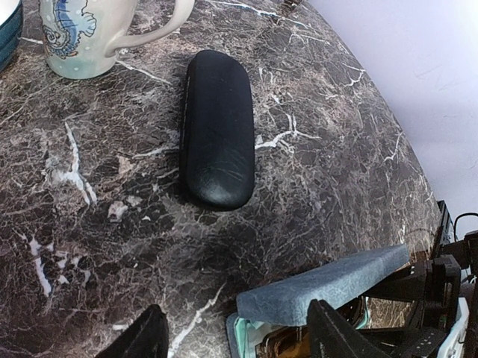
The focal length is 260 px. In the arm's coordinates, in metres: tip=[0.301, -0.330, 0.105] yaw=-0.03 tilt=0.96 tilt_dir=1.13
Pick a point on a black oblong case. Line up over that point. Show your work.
Black oblong case: at (216, 167)
Spot straight below the gripper: (174, 303)
Gap right in the picture ≈ 0.015 m
Gap up in the picture ≈ 0.095 m
Picture right, in the arm's axes = (cos(yaw), sin(yaw)) = (cos(-0.03), sin(-0.03)) = (1.000, -0.030)
Picture up, in the arm's axes = (-sin(yaw), cos(yaw)) = (0.030, 1.000)
Move = gap right × picture right + gap up × picture up = 0.015 × (1.000, -0.030) + 0.095 × (0.030, 1.000) = (0.018, 0.095) m
Target = tip + move = (0.301, -0.330) + (0.018, 0.095) = (0.319, -0.235) m
Length of the move = √(0.018² + 0.095²) = 0.097 m
Lined up before the move (within 0.02 m)? 0.097 ≥ 0.02, so no
